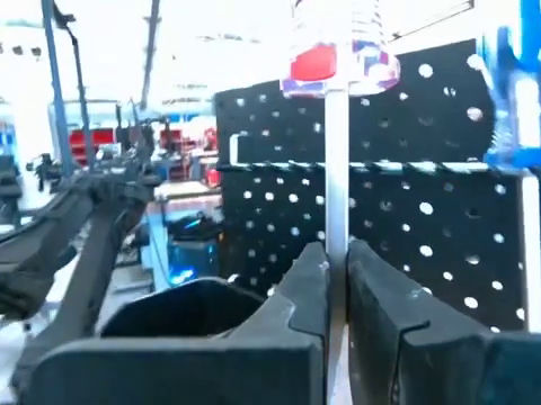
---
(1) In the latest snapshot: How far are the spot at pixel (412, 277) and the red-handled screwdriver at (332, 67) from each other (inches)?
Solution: ~6.5 in
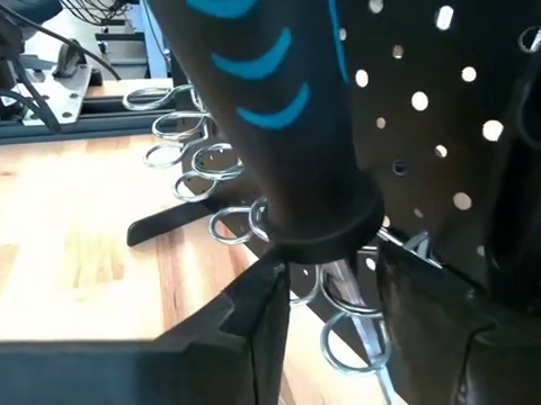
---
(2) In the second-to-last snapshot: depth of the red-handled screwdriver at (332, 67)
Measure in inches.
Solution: ~3.4 in
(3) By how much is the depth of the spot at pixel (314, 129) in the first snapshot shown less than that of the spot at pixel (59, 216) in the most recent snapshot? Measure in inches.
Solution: 2.6 in
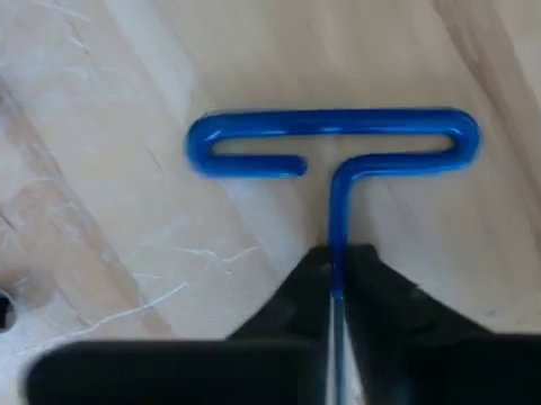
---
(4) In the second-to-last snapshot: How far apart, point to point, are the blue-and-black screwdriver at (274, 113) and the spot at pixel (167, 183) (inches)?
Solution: ~12.1 in
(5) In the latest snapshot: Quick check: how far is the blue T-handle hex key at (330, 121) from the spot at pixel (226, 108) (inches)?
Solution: ~0.9 in
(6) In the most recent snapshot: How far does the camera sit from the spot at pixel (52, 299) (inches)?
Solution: ~3.6 in
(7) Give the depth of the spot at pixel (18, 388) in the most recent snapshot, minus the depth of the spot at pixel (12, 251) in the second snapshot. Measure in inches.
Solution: -7.2 in
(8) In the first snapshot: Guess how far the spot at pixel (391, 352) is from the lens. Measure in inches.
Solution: ~2.5 in
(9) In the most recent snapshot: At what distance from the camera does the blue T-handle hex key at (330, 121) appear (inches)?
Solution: ~3.1 in
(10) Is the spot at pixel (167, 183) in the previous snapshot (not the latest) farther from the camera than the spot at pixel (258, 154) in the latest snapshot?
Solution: yes
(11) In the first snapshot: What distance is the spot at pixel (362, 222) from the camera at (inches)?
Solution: ~9.2 in
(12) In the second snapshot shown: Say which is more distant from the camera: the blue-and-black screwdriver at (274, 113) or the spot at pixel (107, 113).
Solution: the spot at pixel (107, 113)
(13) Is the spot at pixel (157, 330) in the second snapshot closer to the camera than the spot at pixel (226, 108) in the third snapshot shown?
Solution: no
